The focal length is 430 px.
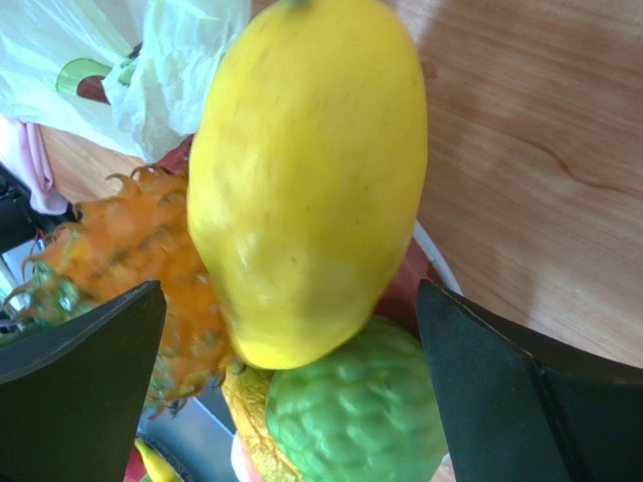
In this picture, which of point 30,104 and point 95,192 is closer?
point 30,104

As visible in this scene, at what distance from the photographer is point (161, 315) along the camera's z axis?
13.3 cm

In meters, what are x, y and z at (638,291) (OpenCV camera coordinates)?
(0.102, 0.016, 0.145)

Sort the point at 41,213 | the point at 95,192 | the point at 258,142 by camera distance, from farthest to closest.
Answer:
the point at 41,213 → the point at 95,192 → the point at 258,142

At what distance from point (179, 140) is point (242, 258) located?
91mm

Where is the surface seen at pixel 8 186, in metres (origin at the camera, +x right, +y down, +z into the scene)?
(-0.395, -0.069, 0.514)

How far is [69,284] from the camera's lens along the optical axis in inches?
5.93

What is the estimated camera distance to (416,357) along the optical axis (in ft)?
0.525

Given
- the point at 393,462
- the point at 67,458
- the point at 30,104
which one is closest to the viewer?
the point at 67,458

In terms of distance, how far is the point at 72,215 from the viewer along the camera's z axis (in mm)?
462

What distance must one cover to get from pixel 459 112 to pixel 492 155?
0.74 inches

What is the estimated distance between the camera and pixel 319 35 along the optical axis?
10.6 cm

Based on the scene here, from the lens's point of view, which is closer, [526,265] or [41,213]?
[526,265]

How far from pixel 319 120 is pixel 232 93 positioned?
27 millimetres

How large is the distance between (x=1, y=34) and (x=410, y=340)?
0.234 meters

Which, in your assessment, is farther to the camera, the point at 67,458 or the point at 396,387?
the point at 396,387

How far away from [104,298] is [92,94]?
0.130 metres

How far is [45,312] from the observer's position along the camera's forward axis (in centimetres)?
15.3

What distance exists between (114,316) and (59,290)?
0.223 ft

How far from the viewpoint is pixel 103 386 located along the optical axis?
0.095 meters

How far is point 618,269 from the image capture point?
0.478 feet

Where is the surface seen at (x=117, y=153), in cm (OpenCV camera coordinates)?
(-15.7, -6.7, 32.0)

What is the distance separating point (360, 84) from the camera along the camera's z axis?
0.106 meters
